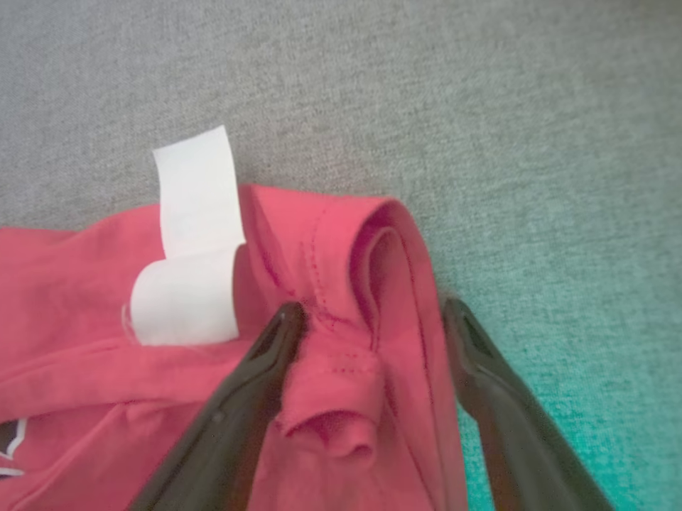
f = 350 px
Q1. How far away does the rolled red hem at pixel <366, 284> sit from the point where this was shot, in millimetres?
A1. 87 mm

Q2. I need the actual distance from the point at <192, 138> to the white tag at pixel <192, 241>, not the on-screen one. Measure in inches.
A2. 1.3 in

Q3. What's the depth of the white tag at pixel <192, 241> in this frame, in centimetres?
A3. 10.5 cm

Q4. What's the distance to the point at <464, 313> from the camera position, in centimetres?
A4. 8.7 cm

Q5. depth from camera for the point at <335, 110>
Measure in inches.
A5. 4.3 in

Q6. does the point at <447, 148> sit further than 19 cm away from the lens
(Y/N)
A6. N

